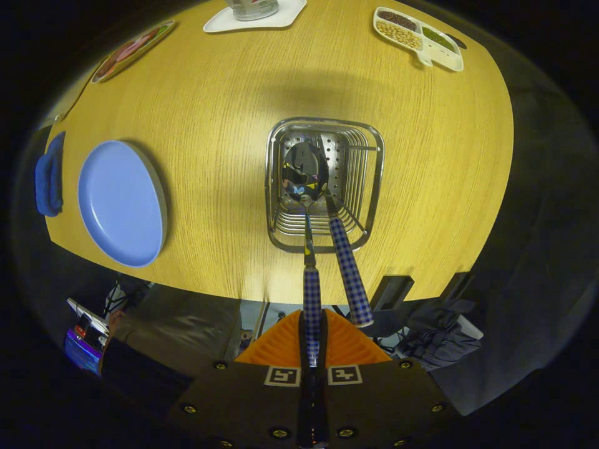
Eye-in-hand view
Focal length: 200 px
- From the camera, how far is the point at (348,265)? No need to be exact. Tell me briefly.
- That's 13 cm.
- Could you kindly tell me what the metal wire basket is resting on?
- The wooden table
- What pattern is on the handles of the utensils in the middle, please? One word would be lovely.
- Checkered
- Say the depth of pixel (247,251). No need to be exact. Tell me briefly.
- Close to 27 cm.
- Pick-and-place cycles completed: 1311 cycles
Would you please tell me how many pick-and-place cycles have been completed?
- A total of 1311 cycles have been completed.
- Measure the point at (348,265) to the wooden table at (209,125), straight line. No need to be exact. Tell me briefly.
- I get 23 cm.
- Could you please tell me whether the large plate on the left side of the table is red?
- No, it's light blue.
